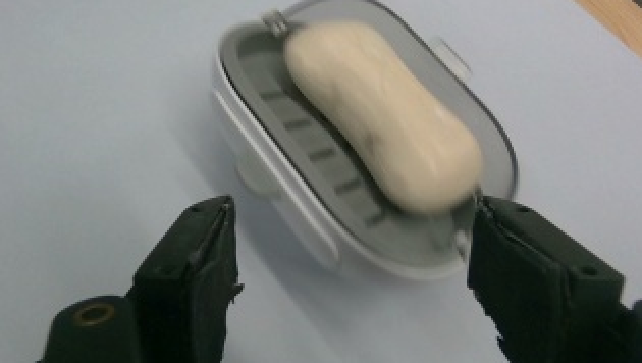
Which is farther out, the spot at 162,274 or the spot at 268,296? The spot at 268,296
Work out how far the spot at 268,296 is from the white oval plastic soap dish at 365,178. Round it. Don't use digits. Seven centimetres
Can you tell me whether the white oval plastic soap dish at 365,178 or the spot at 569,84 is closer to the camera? The white oval plastic soap dish at 365,178
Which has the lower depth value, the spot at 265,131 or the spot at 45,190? The spot at 265,131
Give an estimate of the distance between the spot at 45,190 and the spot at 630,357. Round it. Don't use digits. Twenty-two centimetres
